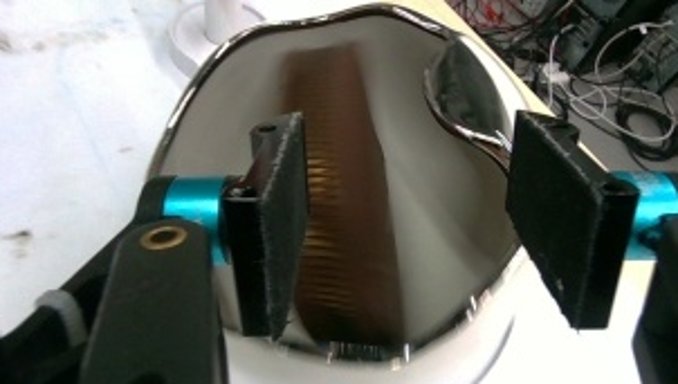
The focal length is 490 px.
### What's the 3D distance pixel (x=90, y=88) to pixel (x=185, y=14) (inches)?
roughly 3 inches

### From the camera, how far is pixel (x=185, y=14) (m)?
I'd say 0.28 meters.

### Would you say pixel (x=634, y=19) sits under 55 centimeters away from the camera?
no

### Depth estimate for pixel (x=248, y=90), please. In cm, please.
Approximately 18 centimeters.

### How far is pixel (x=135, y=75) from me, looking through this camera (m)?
I'd estimate 0.27 meters.

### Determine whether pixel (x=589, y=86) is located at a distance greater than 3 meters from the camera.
no

